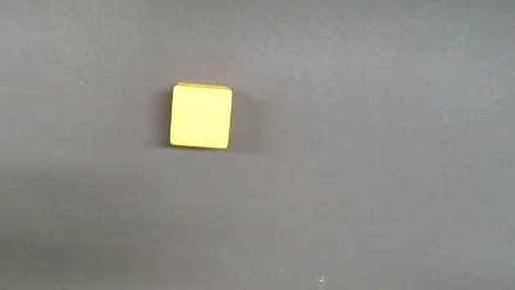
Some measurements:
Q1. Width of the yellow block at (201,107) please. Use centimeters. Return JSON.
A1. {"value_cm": 5.1}

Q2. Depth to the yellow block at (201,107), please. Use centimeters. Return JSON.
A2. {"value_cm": 42.5}

